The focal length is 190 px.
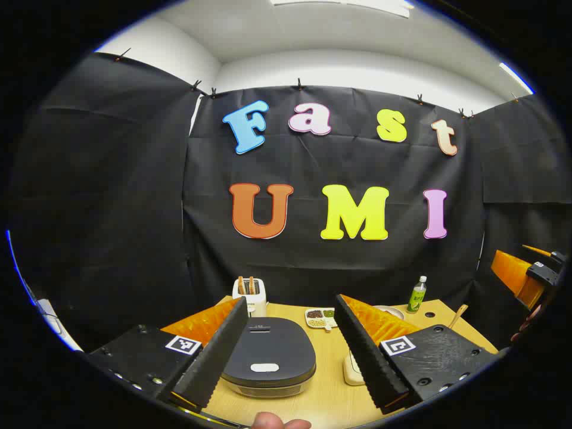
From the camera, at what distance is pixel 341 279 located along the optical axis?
2.628 ft

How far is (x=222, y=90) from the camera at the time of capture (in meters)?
0.959

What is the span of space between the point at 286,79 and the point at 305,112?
405 millimetres

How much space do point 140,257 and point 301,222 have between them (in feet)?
2.506

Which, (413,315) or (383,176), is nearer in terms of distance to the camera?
(413,315)

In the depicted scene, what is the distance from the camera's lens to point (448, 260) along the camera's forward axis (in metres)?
0.653

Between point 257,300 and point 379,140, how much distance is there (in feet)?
3.138

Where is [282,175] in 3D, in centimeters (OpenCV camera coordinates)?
(-2.0, -21.2, 89.1)

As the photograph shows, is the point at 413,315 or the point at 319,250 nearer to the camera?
the point at 413,315

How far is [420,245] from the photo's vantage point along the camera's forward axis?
741 millimetres

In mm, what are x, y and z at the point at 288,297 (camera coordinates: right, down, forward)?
(8, 440, 812)

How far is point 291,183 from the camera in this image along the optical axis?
0.880 meters

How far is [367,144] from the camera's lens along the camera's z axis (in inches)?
32.20

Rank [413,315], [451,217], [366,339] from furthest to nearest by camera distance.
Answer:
[451,217]
[413,315]
[366,339]

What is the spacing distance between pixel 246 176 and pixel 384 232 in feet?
2.400

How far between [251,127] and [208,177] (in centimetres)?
37.4

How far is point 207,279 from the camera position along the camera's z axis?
901 mm

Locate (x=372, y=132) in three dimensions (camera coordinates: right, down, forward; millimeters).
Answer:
(429, -474, 809)

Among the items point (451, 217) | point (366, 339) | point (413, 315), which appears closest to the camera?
point (366, 339)

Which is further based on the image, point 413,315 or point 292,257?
point 292,257

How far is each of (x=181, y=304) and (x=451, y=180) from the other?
161.6 cm

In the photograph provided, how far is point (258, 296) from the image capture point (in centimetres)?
54.8

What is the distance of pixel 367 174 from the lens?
0.821 meters
